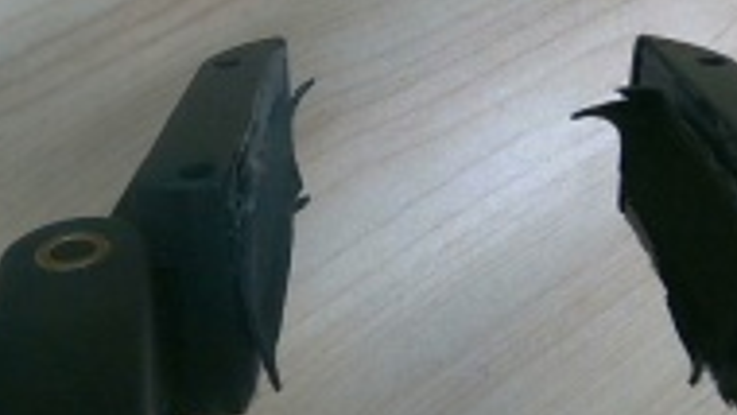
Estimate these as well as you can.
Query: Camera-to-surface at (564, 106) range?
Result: 172 mm
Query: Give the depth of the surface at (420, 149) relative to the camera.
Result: 165 mm
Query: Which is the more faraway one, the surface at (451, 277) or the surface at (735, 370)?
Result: The surface at (451, 277)
